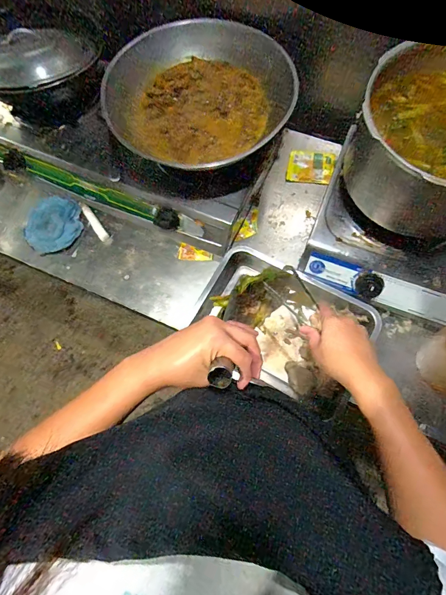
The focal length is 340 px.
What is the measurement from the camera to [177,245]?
801 mm

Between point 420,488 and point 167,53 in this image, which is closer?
point 420,488

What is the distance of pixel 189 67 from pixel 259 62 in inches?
6.26

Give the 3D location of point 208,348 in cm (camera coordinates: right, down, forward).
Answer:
(-1.6, 5.3, 35.4)

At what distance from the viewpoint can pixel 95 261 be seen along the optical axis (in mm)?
811

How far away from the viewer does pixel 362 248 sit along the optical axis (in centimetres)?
66.4

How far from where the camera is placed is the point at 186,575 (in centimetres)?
15.5

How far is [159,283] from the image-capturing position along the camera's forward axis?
2.570ft

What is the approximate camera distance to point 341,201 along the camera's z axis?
689 millimetres

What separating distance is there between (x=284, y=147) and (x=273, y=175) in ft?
0.286

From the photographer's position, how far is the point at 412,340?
2.256ft

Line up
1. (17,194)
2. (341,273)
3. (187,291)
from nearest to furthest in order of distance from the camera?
(341,273), (187,291), (17,194)

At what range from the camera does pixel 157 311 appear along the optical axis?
75.5 cm

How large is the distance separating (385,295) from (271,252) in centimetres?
26.0

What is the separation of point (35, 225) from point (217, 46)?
0.595 metres

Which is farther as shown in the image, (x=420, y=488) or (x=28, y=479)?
(x=420, y=488)

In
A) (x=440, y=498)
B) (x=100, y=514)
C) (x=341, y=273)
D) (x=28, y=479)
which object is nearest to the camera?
(x=28, y=479)

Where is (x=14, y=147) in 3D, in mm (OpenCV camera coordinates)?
(-513, -370, 835)

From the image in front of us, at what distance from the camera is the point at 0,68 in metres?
0.719

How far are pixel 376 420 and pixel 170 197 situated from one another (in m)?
0.574

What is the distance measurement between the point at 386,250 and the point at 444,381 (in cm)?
27.1

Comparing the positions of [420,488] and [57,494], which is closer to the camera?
[57,494]

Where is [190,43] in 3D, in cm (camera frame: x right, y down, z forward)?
(-7.2, -56.2, 75.0)
